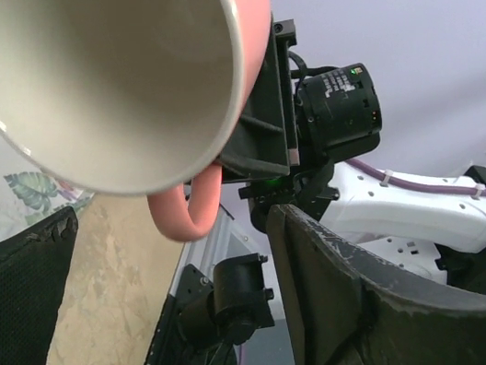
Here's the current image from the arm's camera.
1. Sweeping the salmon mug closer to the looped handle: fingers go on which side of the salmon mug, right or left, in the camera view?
left
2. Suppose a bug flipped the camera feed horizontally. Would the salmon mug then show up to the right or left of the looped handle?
right
